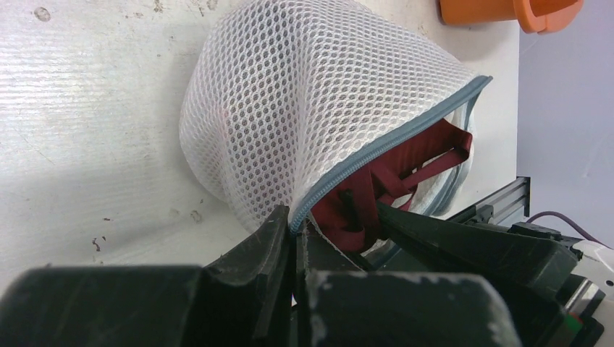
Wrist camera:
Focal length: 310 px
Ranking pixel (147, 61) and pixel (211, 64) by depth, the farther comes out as pixel (147, 61).
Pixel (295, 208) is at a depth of 11.9 cm.
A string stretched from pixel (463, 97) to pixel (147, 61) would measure 18.4 cm.
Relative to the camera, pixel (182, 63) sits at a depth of 21.1 cm.
